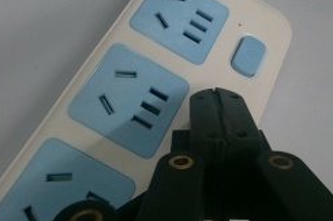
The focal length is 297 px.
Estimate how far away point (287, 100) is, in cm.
16.1
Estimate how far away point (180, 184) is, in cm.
6.5
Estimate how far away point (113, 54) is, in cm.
11.3
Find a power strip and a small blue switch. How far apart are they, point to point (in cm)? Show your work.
Power strip: at (123, 101), depth ≈ 10.8 cm
Small blue switch: at (249, 55), depth ≈ 12.6 cm
Gap in the image plane ≈ 5.3 cm
Depth gap = 12.6 − 10.8 = 1.8 cm
Straight-line distance = √(gap in the image plane² + depth gap²) = √(5.3² + 1.8²) = 5.6 cm
